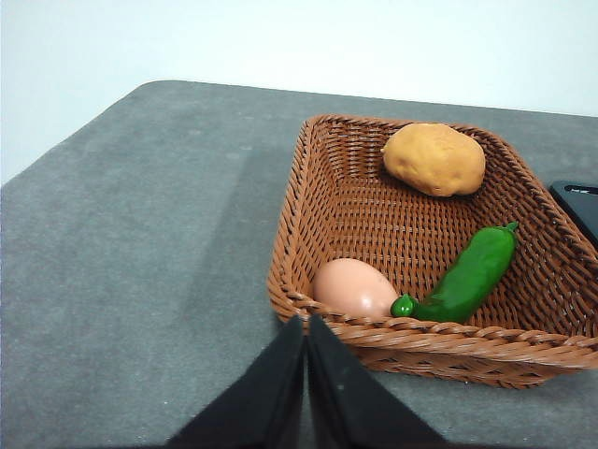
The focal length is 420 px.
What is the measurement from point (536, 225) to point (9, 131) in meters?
0.823

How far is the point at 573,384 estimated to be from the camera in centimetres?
26.0

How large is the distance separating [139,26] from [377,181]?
0.488 meters

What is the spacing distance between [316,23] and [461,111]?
0.274m

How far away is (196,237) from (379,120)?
21.8cm

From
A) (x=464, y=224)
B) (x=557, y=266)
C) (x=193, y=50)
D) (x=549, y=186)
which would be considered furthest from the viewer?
(x=193, y=50)

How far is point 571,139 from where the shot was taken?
626 mm

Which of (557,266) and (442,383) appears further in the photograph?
(557,266)

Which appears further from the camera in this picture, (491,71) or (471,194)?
(491,71)

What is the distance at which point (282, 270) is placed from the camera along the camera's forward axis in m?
0.230

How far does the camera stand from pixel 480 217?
0.382 meters

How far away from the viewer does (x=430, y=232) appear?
370mm

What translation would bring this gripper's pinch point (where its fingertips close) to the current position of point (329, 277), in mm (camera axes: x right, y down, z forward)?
(14, 3, 142)

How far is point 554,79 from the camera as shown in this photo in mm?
704

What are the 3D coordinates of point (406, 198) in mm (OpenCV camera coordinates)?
(99, -26, 416)

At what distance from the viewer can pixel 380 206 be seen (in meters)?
0.403

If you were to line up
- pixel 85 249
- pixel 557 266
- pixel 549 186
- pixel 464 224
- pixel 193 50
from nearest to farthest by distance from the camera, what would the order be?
pixel 557 266 < pixel 85 249 < pixel 464 224 < pixel 549 186 < pixel 193 50

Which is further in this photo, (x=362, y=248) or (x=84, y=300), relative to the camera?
(x=362, y=248)

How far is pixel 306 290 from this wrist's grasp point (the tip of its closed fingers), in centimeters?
14.7

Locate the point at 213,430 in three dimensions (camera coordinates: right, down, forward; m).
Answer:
(-0.015, 0.034, 0.070)

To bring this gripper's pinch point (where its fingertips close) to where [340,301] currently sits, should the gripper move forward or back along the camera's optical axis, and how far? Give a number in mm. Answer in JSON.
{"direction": "forward", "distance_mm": 126}

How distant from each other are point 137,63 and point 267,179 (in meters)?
0.404

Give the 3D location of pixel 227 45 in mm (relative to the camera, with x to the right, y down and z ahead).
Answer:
(-127, -290, 689)

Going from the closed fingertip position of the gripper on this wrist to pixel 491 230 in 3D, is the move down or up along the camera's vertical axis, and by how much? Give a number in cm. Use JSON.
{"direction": "up", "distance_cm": 2.6}

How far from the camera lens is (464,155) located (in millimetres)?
382

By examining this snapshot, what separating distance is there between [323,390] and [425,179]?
1.052 ft

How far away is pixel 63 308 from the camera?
28.1 cm
